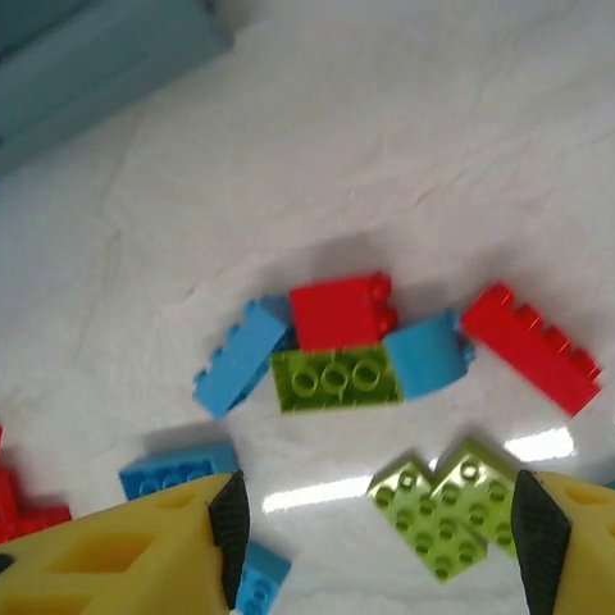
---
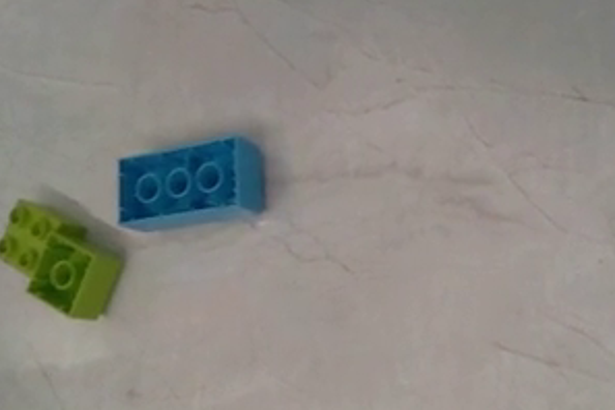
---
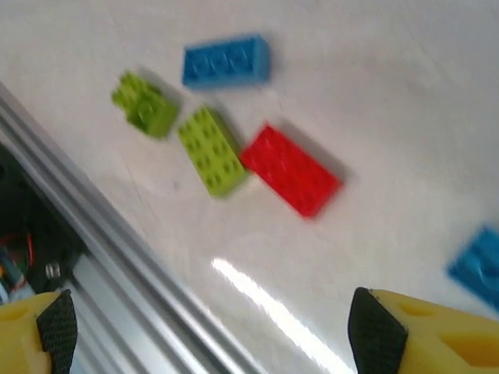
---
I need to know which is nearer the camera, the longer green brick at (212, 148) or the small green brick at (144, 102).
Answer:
The longer green brick sits closer.
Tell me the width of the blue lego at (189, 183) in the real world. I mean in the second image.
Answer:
Just about 3.5 cm.
